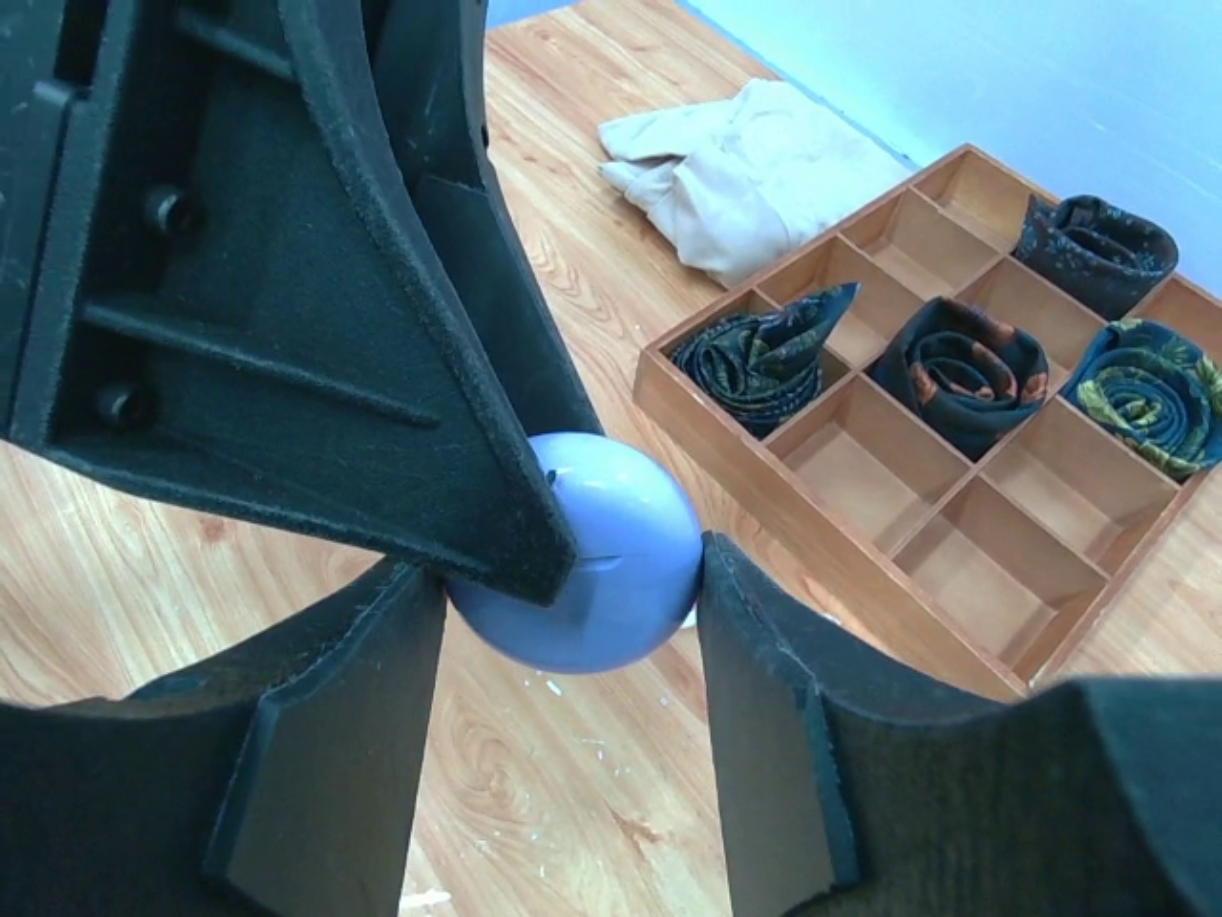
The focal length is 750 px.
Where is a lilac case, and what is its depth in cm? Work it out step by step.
Location: (596, 545)
Edge pixels: (530, 665), (648, 457)
Apparent span = sqrt((648 - 530)^2 + (665 - 457)^2) = 239 px
Physical span ≈ 4.4 cm
Distance = focal length * physical span / apparent span = 750 * 4.4 / 239 = 13.8 cm
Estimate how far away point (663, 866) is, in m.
0.324
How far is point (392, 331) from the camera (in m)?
0.112
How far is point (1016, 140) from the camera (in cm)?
57.2
